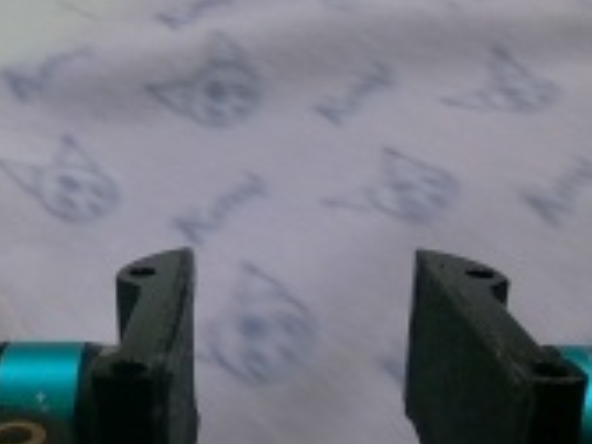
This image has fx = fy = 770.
- Depth-wise, which is further back, the spot at 579,174 or the spot at 491,438? Answer in a sentence.
- The spot at 579,174 is deeper.
- In the actual world, the spot at 368,389 is how far from the spot at 308,22? Measure in millimeters. Tell me briefly.
- Best guess: 117 millimeters.
- Length of the straight line joining the spot at 223,273 and the spot at 579,174? Measure in millimeters. Tell me briefly.
- About 101 millimeters, straight-line.
- Range to the spot at 223,273? Measure in millimeters. Answer in a sentence.
- That's 174 millimeters.
- I'd like to know which is nearer the camera: the spot at 333,146 or the spot at 368,389. Answer in a sentence.
- I'd say the spot at 368,389.
- Is the camera more than 48 millimeters away from the spot at 5,364? Reply YES or NO.
- YES
